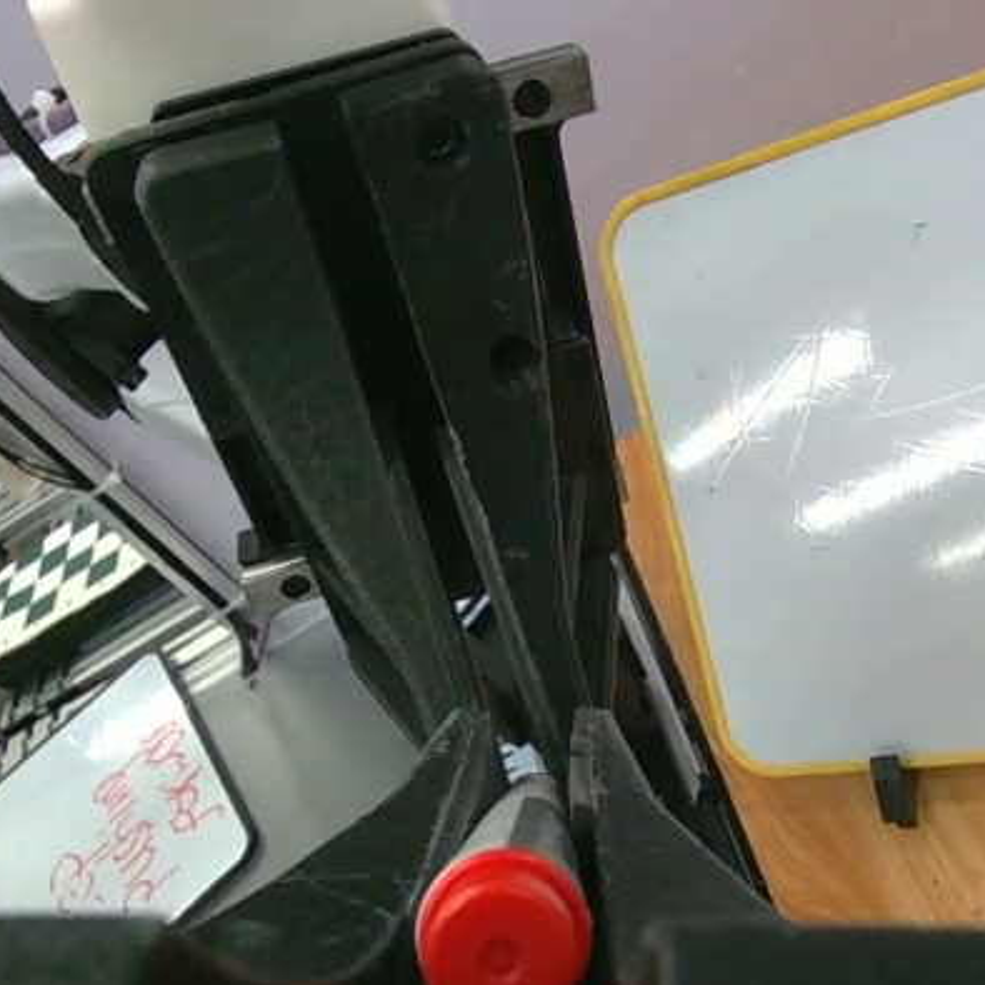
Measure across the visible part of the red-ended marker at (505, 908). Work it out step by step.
True size: about 1.1 cm
Edge pixels: (417, 931), (581, 889)
Apparent size = sqrt((581 - 417)^2 + (931 - 889)^2) = 169 px
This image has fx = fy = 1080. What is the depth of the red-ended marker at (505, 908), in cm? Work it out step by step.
Depth = focal length * true size / apparent size = 1080 * 1.1 / 169 = 7.0 cm
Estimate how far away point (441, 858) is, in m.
0.093
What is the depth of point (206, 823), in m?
0.739
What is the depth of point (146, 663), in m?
0.910
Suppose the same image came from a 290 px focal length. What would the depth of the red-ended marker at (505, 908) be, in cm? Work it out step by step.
Depth = focal length * true size / apparent size = 290 * 1.1 / 169 = 1.9 cm
